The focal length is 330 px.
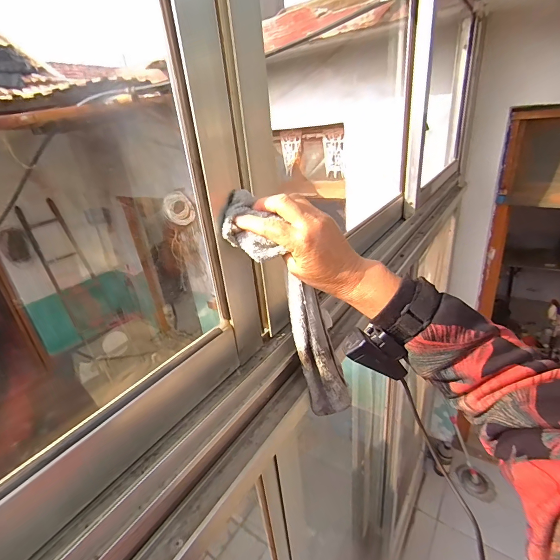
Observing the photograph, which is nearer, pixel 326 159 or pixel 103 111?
pixel 103 111

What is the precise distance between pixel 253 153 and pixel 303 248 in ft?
0.471

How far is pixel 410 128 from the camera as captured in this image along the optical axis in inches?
33.22

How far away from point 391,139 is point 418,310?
146.5 centimetres

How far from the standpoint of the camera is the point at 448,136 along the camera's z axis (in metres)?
1.370

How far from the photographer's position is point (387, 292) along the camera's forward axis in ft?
1.129

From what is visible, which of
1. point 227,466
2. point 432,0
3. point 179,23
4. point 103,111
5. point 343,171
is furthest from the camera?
point 343,171

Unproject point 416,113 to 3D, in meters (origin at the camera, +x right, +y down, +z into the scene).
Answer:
(0.334, -0.410, 0.817)

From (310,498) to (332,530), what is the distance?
0.195 m

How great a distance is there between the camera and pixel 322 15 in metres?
1.334

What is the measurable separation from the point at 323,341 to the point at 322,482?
2.014 metres

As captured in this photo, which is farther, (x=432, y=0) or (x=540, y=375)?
(x=432, y=0)

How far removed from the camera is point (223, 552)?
6.314 ft

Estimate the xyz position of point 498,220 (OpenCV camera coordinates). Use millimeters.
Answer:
(1149, -311, 1752)

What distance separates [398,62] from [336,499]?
221.5cm

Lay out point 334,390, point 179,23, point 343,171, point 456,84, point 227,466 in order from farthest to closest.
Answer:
point 343,171
point 456,84
point 334,390
point 227,466
point 179,23

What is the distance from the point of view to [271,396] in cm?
45.1

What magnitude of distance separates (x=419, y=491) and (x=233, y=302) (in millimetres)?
2241

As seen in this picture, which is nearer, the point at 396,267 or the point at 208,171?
the point at 208,171

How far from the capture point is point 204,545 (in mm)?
1905

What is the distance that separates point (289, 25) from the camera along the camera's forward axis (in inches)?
56.11

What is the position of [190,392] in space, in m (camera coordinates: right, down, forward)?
(-0.102, 0.129, 0.382)

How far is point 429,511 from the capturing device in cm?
197.3
